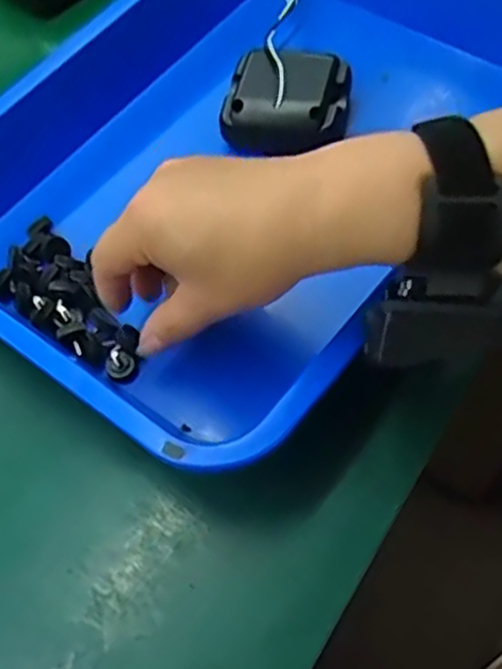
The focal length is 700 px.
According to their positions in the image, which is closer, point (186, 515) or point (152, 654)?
point (152, 654)

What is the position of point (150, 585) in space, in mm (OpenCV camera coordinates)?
(-46, 116, 314)

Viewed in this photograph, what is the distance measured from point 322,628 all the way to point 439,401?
12.0cm

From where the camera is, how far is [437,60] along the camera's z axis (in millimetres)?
488

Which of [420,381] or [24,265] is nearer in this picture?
[420,381]

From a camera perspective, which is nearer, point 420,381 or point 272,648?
point 272,648

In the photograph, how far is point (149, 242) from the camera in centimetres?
30.5

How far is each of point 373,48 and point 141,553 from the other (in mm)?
364

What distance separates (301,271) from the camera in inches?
11.75

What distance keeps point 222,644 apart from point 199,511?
64mm

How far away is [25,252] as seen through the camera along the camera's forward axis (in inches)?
16.28

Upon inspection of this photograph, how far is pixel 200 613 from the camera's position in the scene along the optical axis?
0.30 m

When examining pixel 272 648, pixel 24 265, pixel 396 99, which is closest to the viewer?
pixel 272 648

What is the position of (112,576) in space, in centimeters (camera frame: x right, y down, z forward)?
(-6.5, 11.3, 31.9)

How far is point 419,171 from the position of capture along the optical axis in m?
0.28

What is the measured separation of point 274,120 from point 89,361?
0.581ft

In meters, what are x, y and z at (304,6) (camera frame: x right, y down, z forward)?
(0.037, -0.223, 0.520)

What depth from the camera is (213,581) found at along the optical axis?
313 mm

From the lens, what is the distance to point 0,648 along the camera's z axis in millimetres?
306

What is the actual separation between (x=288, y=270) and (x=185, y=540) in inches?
5.30

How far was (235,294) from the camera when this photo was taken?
0.31 metres

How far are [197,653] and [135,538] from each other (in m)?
0.06

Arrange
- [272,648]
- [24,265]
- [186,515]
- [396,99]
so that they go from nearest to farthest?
[272,648], [186,515], [24,265], [396,99]
